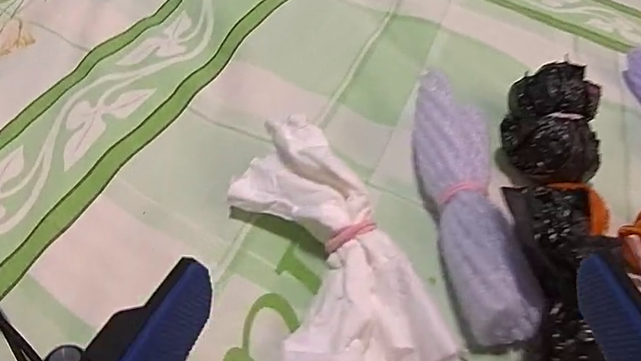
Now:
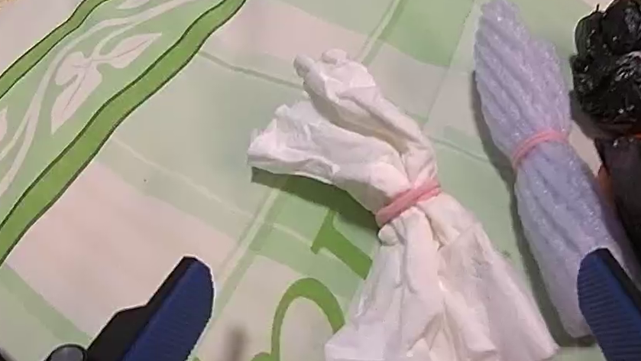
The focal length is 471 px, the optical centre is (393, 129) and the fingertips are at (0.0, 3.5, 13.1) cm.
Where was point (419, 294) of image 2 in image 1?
[355, 304]
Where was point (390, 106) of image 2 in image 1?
[337, 161]
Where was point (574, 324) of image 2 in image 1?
[481, 334]
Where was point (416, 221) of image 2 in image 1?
[354, 250]
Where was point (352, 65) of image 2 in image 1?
[310, 127]
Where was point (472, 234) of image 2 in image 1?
[397, 261]
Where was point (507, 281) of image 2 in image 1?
[423, 298]
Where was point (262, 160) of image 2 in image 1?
[238, 200]
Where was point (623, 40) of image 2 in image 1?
[545, 103]
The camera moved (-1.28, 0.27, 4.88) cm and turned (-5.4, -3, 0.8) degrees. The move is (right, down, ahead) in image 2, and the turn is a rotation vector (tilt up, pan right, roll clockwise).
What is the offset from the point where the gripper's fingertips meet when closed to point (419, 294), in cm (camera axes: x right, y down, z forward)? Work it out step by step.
Match in image 1: (355, 304)
Lens distortion: too large to triangulate
Depth by eye ≈ 13.9 cm
Right of the camera ≈ 0.8 cm
Down from the camera ≈ 5.1 cm
From the fingertips = (right, down, depth) - fingertips = (0.8, 5.1, 13.9) - (0.0, 3.5, 13.1) = (0.8, 1.6, 0.8) cm
Between the fingers? maybe
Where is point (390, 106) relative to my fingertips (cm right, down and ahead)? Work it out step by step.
Match in image 1: (337, 161)
Lens distortion: small
Corrected for the turn = (337, 161) rotated by (5.4, 3, -0.8) degrees = (362, 117)
Shift in x = 362 - 390 = -28 px
Pixels from centre = 362 - 393 = -31 px
Depth = (focal length * move right - pixels from centre * move ahead) / shift = (471 * (-1.28) - (-31) * 4.88) / (-28) = (-602.88 - (-151.28)) / (-28) = -451.6 / (-28) = 16.1 cm
Right of the camera = (x - centre x) * depth / focal length = (390 - 393) * 16.1 / 471 = -0.1 cm
Down from the camera = (y - centre y) * depth / focal length = (106 - 129) * 16.1 / 471 = -0.8 cm
From the fingertips = (right, down, depth) - fingertips = (-0.1, -0.8, 16.1) - (0.0, 3.5, 13.1) = (-0.1, -4.3, 3.0) cm
Between the fingers? no
